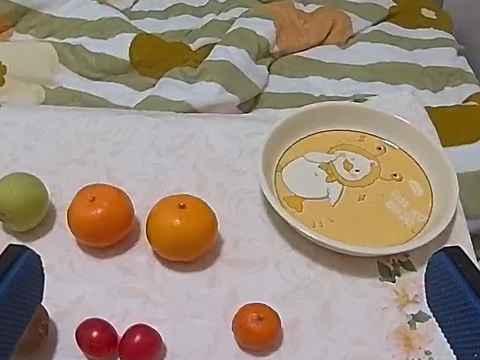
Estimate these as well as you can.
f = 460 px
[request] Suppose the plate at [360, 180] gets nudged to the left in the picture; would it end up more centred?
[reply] Yes.
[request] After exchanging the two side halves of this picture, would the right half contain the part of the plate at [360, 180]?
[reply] No.
